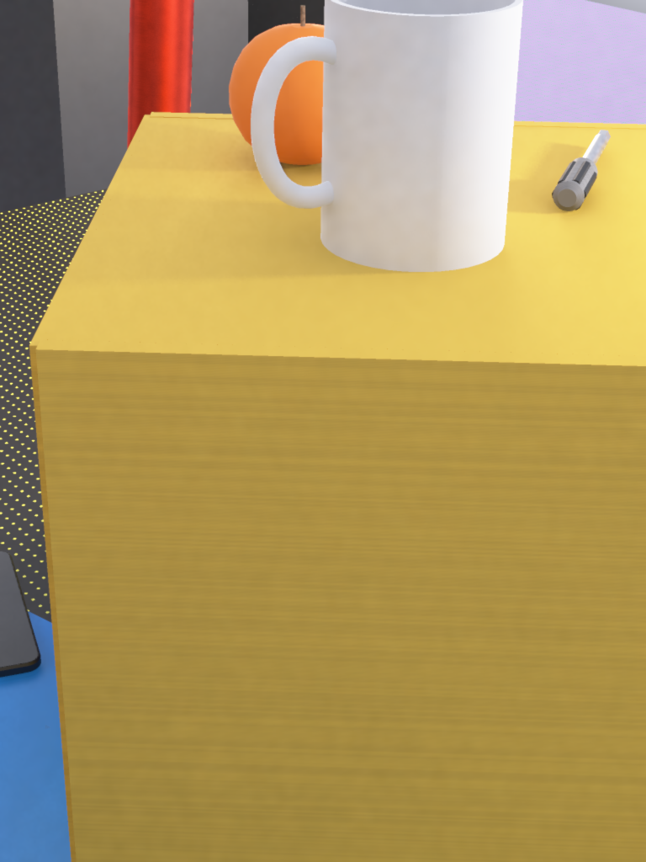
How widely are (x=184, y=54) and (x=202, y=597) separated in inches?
26.16

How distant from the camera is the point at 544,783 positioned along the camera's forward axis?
667 mm

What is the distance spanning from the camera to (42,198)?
226.5 cm

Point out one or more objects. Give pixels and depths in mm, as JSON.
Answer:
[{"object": "screwdriver", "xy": [579, 176], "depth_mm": 732}]

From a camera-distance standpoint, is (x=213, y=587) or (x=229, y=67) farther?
(x=229, y=67)

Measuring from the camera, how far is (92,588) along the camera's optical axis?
62.6 cm

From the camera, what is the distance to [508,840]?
2.241 ft

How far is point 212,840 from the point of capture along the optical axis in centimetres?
68.8

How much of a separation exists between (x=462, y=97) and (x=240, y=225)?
0.443 ft

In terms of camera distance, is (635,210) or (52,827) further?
(52,827)

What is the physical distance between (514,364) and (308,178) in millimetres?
241

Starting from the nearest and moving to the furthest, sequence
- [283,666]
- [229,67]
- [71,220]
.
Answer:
[283,666] → [71,220] → [229,67]

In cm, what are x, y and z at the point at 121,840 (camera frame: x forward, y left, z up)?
(69.0, 9.3, -19.0)

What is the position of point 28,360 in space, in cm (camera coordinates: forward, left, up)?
(148.5, 29.4, 7.0)

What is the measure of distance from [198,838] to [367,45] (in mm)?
364

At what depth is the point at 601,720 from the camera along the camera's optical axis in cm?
65.0

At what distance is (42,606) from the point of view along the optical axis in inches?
43.39

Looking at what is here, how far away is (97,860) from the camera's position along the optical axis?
69.6 cm
